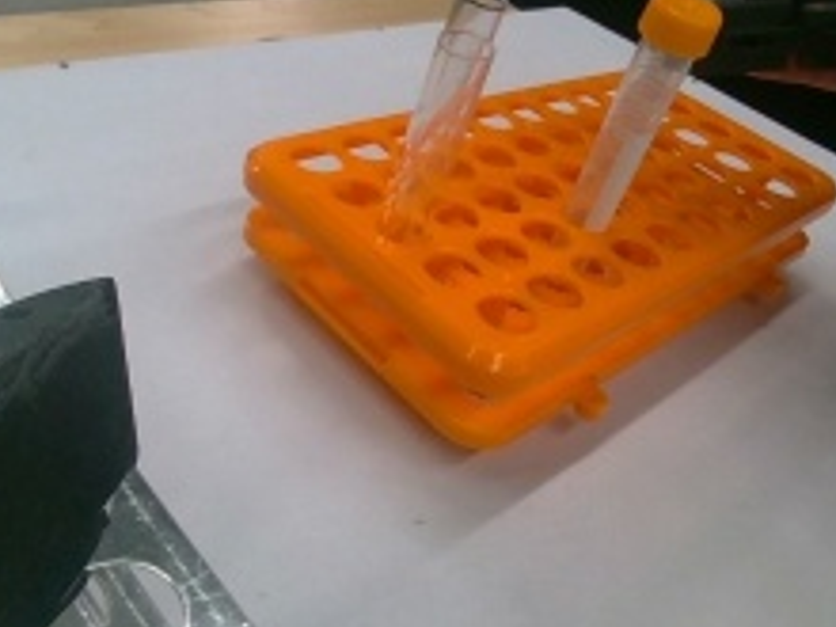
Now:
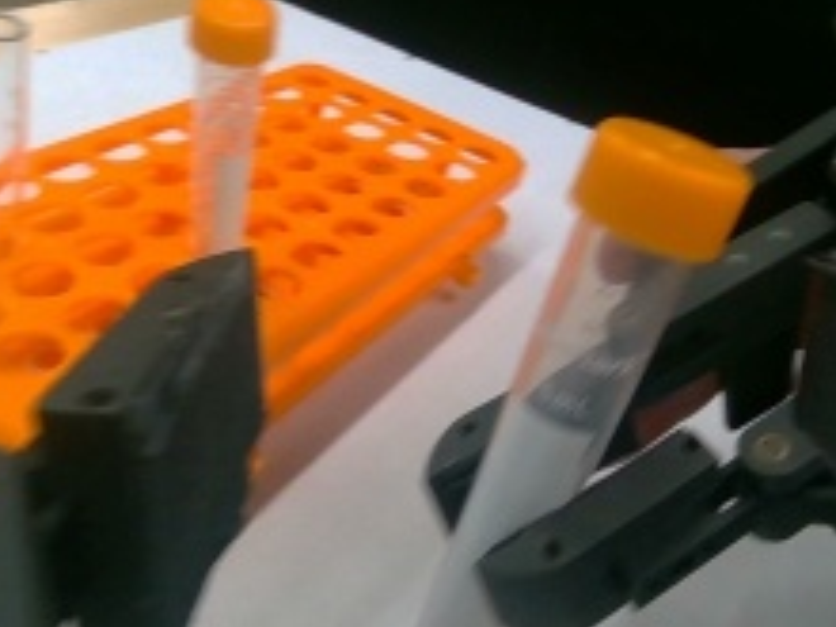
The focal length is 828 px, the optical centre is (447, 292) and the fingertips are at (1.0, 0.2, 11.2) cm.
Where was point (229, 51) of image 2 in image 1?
[675, 42]
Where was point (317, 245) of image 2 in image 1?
[667, 228]
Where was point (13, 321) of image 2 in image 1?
[437, 242]
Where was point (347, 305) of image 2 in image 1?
[689, 287]
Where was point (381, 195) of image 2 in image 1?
[715, 196]
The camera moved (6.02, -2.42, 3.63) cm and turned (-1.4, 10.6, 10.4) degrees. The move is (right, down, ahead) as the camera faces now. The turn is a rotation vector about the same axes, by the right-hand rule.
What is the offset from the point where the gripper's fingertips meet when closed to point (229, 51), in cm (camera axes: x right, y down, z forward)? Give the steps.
In image 1: (675, 42)
Lens distortion: small
With the camera's turn undone = (675, 42) rotated by (1.4, -10.6, -10.4) degrees = (469, 4)
Shift in x = 469 - 229 = 240 px
Pixels from centre = 469 - 447 = 22 px
Depth = (focal length · move right - pixels from centre · move ahead) / shift = (828 · 6.02 - 22 · 3.63) / 240 = (4984.56 - 79.86) / 240 = 4904.7 / 240 = 20.4 cm
Right of the camera = (x - centre x) · depth / focal length = (229 - 447) · 20.4 / 828 = -5.4 cm
Down from the camera = (y - centre y) · depth / focal length = (51 - 292) · 20.4 / 828 = -5.9 cm
Offset = (right, down, depth) - fingertips = (-5.4, -5.9, 20.4) - (1.0, 0.2, 11.2) = (-6.4, -6.1, 9.2) cm
Between the fingers? no
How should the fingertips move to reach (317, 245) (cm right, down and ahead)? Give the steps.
In image 1: (667, 228)
Lens distortion: small
With the camera's turn undone = (667, 228) rotated by (1.4, -10.6, -10.4) degrees = (494, 186)
Shift in x = 494 - 317 = 177 px
Pixels from centre = 494 - 447 = 47 px
Depth = (focal length · move right - pixels from centre · move ahead) / shift = (828 · 6.02 - 47 · 3.63) / 177 = (4984.56 - 170.61) / 177 = 4813.95 / 177 = 27.2 cm
Right of the camera = (x - centre x) · depth / focal length = (317 - 447) · 27.2 / 828 = -4.3 cm
Down from the camera = (y - centre y) · depth / focal length = (245 - 292) · 27.2 / 828 = -1.5 cm
Offset = (right, down, depth) - fingertips = (-4.3, -1.5, 27.2) - (1.0, 0.2, 11.2) = (-5.3, -1.7, 16.0) cm
Between the fingers? no
